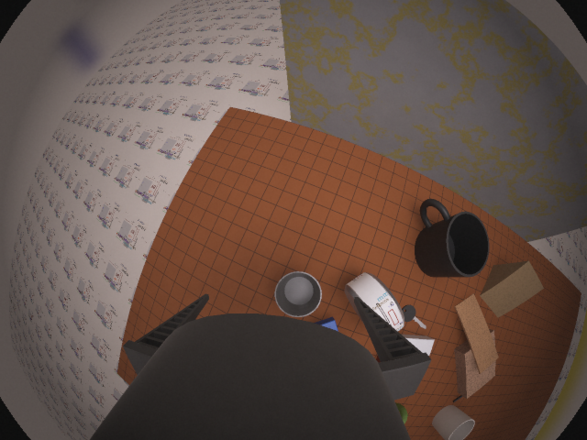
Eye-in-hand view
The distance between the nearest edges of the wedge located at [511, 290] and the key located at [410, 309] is 12.7 cm.
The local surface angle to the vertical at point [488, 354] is 68°.
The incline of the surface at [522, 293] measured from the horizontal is 53°.
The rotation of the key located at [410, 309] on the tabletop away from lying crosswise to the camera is 26°.
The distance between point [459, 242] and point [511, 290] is 14.7 cm.
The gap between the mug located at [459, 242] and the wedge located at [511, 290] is 9.3 cm.
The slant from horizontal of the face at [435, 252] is 90°.
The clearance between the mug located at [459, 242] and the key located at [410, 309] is 5.1 cm.
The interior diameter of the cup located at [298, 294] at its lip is 5.0 cm.
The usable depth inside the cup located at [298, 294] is 4.2 cm.
